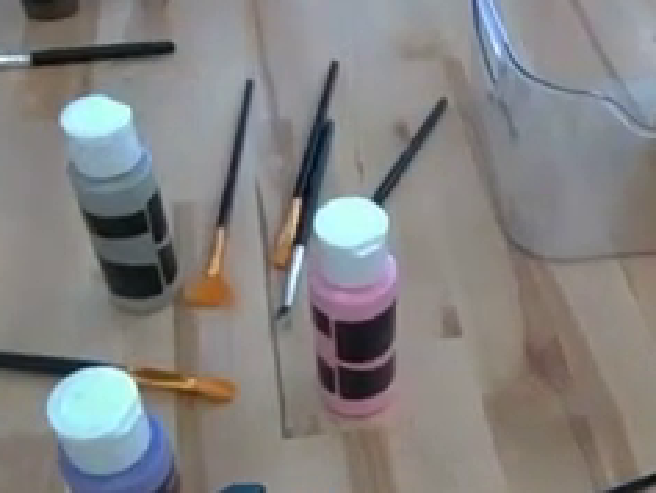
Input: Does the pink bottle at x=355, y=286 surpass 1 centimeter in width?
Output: yes
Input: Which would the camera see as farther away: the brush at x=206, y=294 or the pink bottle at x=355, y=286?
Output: Between the pink bottle at x=355, y=286 and the brush at x=206, y=294, the one that lies farther from the camera is the brush.
